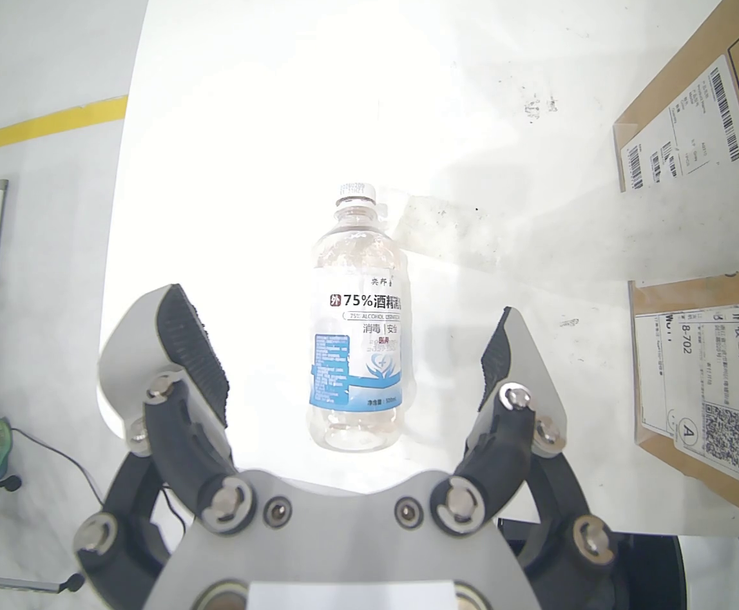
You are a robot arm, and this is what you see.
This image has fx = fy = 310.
Please compute the straight-line distance between pixel (500, 210) and pixel (48, 256).
A) 157.2 centimetres
B) 330.8 centimetres
A)
Please compute the straight-line distance between pixel (49, 386) and pixel (620, 436).
A) 326.3 centimetres
B) 162.9 centimetres
B)
Please compute the straight-line distance between pixel (589, 260) and pixel (84, 53).
A) 186.2 centimetres
B) 130.9 centimetres
A)
What distance separates pixel (384, 404) from the camera?
A) 19.1 centimetres
B) 31.1 centimetres
A)
Depth reading at pixel (48, 256)?
A) 104.2 centimetres
B) 204.1 centimetres
A)
